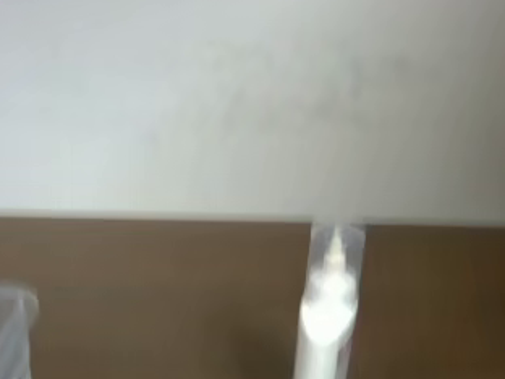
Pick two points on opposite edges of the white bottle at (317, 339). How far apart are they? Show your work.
True size ≈ 3.1 cm
Endpoints: (298, 336), (350, 344)
Size in pixels = √((350 - 298)² + (344 - 336)²) = 53 px
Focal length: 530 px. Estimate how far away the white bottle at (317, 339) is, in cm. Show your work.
Distance = focal length × true size / size in pixels = 530 × 3.1 / 53 = 31.0 cm
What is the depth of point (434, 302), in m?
0.489
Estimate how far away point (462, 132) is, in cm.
60.8
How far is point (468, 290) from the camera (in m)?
0.510
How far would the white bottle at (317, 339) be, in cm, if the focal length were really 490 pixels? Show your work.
Distance = focal length × true size / size in pixels = 490 × 3.1 / 53 = 28.7 cm
